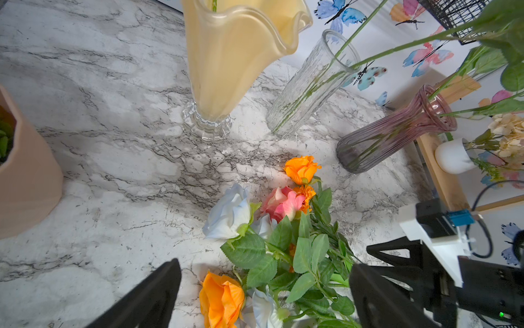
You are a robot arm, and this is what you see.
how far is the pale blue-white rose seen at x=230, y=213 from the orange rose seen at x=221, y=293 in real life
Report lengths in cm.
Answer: 10.3
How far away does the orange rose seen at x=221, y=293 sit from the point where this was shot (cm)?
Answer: 23.3
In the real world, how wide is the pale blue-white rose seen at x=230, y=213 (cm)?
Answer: 3.8
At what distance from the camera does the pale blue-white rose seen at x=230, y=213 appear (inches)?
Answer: 8.3
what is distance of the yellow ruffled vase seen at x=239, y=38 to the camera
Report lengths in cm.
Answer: 16.4
